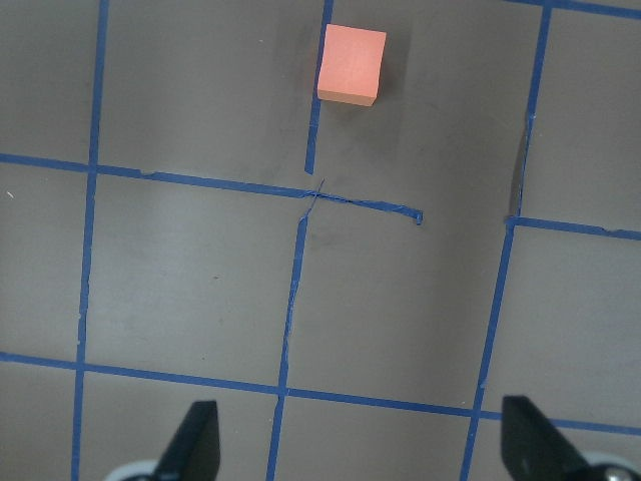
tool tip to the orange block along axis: 32.0 centimeters
